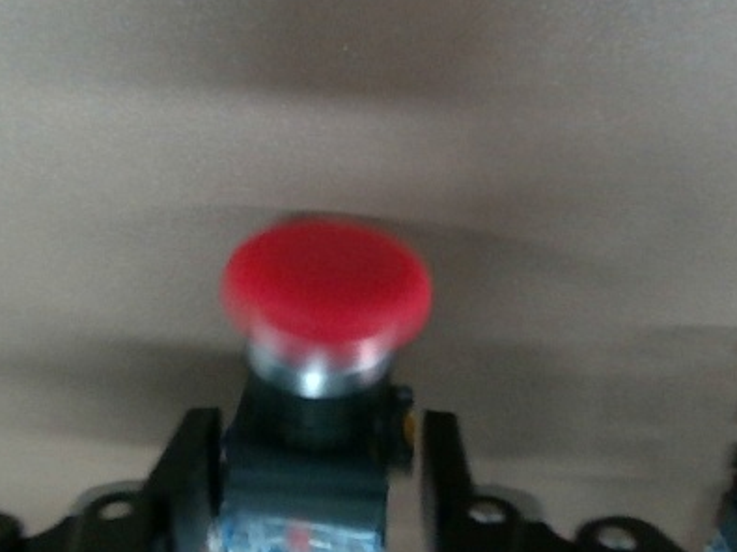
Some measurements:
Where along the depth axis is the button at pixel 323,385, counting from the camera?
13.2 centimetres.

